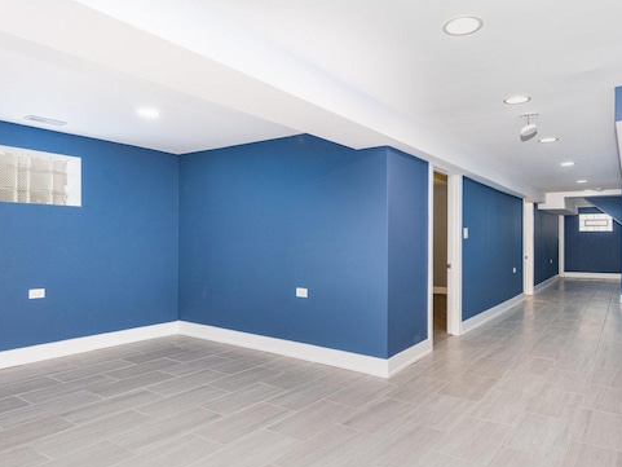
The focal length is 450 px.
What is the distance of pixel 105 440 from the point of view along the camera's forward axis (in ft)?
9.47

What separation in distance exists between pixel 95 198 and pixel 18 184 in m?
0.74

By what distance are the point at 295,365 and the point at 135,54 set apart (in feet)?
10.7

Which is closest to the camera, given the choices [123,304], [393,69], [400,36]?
[400,36]

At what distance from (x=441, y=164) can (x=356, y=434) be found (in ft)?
11.0

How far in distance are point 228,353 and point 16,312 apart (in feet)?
6.95

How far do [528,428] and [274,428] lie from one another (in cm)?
171

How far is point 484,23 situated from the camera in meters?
2.28

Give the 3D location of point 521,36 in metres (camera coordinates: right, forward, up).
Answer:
(1.14, 2.41, 1.06)

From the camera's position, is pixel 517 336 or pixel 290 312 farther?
pixel 517 336

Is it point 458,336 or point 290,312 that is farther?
point 458,336

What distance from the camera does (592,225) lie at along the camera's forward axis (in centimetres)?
1434

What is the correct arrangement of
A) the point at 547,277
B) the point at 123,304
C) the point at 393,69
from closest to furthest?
1. the point at 393,69
2. the point at 123,304
3. the point at 547,277

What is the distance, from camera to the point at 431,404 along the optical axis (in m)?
3.48

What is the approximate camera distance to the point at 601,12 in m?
2.13

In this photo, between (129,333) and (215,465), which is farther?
(129,333)

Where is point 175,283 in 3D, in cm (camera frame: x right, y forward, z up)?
(-179, 604, -67)

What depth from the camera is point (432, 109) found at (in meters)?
3.76

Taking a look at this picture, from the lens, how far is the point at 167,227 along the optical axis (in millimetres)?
5961

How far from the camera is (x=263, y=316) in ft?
16.9

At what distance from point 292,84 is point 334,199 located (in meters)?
1.94

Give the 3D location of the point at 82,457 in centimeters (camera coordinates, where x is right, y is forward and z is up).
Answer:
(-133, 267, -130)

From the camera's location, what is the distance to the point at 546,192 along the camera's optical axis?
10176mm
